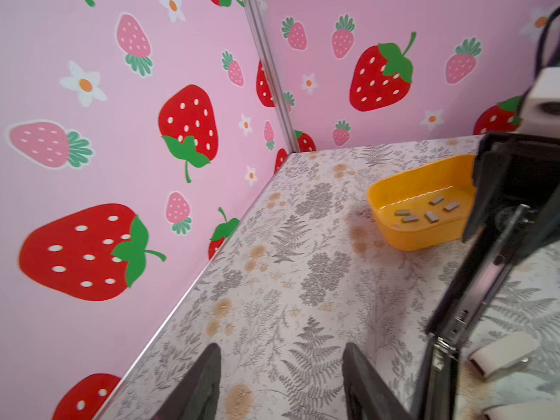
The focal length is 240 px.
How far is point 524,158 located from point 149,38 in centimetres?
64.5

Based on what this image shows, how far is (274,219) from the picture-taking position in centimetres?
65.6

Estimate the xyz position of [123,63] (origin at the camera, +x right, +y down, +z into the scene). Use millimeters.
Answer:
(-302, -264, 468)

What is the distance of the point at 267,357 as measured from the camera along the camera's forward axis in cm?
38.1

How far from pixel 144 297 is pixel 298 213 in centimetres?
40.2

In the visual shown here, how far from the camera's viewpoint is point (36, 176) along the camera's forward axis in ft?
1.21

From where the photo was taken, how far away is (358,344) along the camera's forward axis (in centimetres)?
34.9

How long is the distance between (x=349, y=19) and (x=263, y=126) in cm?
37.4

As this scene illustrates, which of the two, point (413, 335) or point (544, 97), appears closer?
point (544, 97)

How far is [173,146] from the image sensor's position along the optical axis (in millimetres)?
557

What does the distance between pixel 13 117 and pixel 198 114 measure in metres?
0.33

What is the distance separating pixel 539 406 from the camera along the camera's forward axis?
221mm

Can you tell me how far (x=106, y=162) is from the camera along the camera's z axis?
44.7 centimetres

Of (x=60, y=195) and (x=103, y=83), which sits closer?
(x=60, y=195)

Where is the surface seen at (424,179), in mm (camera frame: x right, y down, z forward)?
(320, -63, 518)

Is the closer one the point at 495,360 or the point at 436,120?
the point at 495,360

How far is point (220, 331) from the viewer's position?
0.45 m

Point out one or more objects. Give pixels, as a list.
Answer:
- staples [432, 217]
